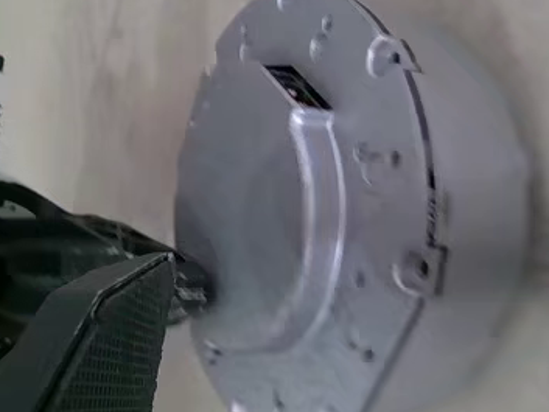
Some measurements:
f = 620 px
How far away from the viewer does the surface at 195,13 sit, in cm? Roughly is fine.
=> about 23 cm
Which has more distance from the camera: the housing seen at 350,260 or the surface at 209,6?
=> the surface at 209,6
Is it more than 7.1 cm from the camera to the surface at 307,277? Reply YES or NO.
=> YES
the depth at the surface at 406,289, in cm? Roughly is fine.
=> about 10 cm
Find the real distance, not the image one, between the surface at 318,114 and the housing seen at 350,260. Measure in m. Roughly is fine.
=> about 0.03 m
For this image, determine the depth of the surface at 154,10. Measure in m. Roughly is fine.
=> about 0.26 m
